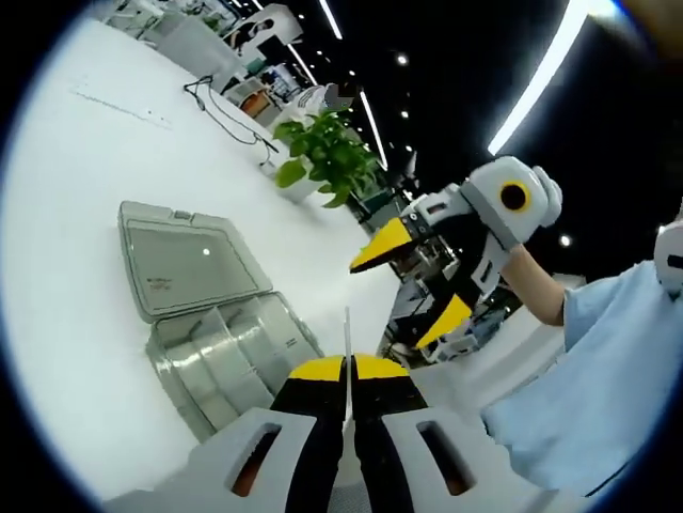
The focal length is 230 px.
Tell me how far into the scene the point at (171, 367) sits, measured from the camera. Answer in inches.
3.6 inches.

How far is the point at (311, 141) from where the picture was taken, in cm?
56.6 centimeters.

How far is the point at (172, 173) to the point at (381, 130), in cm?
563.9 centimeters.

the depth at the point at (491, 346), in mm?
2161 millimeters.

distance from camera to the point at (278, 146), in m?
1.012 meters.

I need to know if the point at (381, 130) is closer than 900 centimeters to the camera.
Yes.

